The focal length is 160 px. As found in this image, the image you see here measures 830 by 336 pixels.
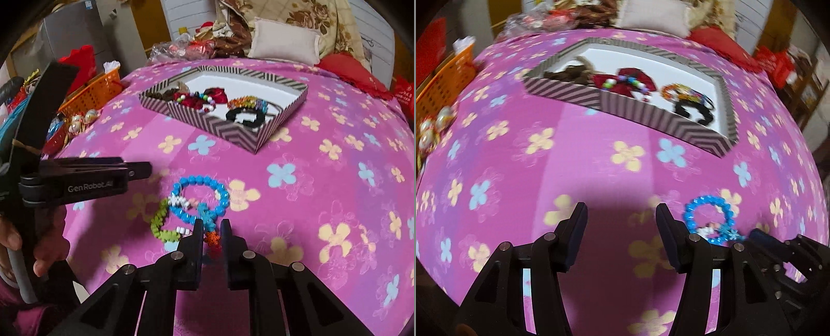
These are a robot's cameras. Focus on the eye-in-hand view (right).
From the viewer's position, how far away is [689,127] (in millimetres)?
166

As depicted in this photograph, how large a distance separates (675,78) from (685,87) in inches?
2.03

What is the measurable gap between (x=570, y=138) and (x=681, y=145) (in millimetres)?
136

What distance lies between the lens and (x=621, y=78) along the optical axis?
0.652 ft

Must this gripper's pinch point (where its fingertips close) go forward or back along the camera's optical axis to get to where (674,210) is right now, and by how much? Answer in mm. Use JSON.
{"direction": "forward", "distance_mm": 19}

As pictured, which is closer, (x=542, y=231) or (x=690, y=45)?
(x=542, y=231)

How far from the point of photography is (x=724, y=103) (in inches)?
8.60

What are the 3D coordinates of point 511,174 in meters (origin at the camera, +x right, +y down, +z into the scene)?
(-0.125, 0.006, 0.152)

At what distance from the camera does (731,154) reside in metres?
0.19

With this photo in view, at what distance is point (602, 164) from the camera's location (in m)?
0.17

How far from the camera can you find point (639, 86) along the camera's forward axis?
0.22 meters

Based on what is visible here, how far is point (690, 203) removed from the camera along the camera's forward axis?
153 millimetres

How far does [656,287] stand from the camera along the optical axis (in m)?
0.11

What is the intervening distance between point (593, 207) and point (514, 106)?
21.1 centimetres

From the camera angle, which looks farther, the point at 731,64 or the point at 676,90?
the point at 731,64

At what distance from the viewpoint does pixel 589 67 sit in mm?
222

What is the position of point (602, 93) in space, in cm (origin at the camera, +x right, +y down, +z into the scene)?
(-2.2, -9.0, 17.3)

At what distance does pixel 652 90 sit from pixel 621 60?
0.13 metres

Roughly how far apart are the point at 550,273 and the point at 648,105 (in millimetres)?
172

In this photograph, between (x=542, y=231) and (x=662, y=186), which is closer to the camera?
(x=542, y=231)

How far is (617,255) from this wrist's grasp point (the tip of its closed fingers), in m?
0.04

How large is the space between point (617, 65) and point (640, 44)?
88 mm

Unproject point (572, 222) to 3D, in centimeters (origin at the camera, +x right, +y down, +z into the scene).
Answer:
(-3.0, 3.3, 9.1)

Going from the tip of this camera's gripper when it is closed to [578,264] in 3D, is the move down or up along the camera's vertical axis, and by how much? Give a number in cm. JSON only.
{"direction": "down", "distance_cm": 4.9}

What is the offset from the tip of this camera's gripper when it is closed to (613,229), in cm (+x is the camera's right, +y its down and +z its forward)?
(-0.6, 2.0, 0.6)

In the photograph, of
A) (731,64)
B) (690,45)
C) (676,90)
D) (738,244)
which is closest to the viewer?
(738,244)

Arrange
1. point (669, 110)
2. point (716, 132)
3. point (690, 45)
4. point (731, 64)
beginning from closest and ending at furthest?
point (716, 132), point (669, 110), point (690, 45), point (731, 64)
